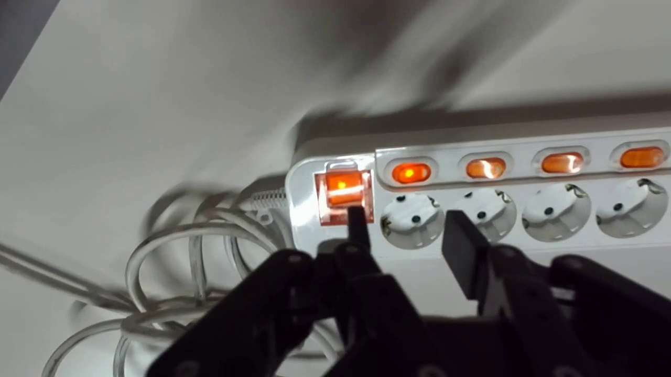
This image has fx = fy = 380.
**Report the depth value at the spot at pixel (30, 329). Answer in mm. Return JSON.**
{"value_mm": 336}

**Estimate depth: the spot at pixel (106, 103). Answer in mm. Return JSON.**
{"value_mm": 252}

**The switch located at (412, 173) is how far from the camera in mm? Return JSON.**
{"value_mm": 223}

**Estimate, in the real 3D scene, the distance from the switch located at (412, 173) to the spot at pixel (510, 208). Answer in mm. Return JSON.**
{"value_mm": 67}

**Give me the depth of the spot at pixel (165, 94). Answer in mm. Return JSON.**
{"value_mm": 247}

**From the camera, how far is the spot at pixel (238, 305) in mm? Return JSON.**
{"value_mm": 97}

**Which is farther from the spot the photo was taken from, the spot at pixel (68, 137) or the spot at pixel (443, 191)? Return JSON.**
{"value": "spot at pixel (68, 137)"}

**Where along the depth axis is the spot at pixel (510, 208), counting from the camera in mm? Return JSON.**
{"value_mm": 235}

